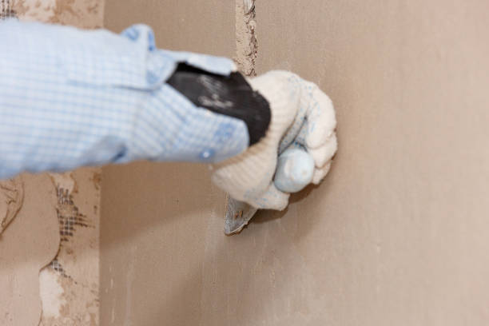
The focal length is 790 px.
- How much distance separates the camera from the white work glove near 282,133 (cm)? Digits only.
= 65.4
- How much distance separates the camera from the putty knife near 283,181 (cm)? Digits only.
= 68.1
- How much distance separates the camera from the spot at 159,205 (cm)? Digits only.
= 99.2
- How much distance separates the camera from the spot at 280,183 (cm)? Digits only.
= 68.5
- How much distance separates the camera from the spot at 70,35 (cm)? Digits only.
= 56.6
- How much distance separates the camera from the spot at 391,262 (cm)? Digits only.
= 63.1
